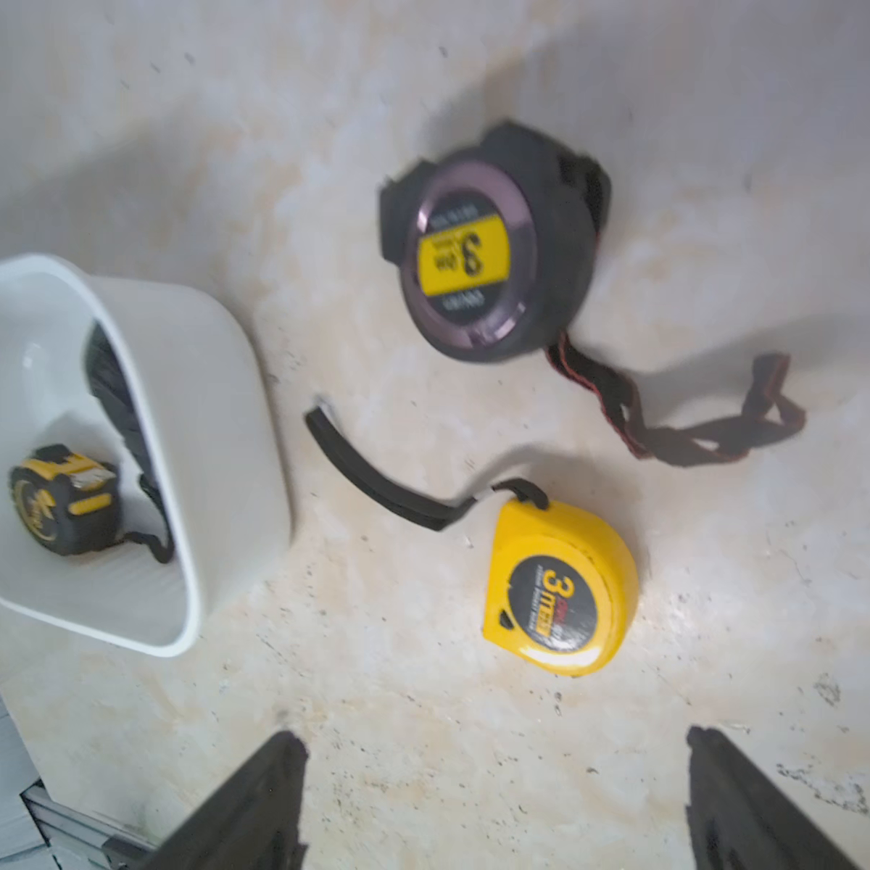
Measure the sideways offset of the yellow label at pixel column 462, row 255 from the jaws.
Left: 1.2 cm.
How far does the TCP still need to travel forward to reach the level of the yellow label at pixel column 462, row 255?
Around 8.8 cm.
